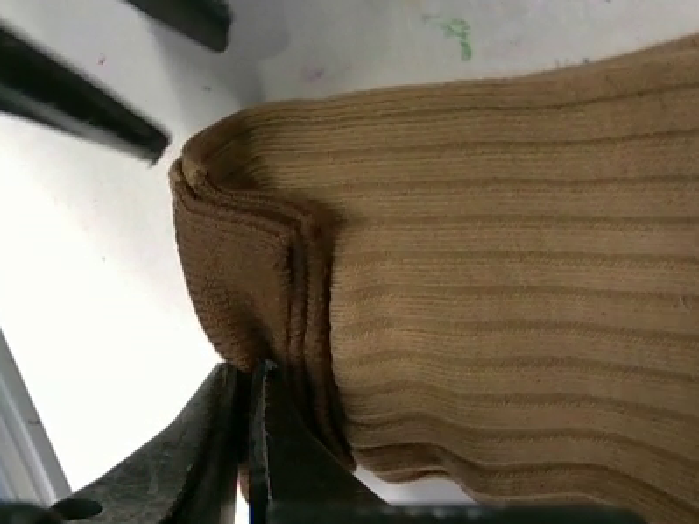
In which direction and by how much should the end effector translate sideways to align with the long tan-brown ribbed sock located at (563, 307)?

52 mm right

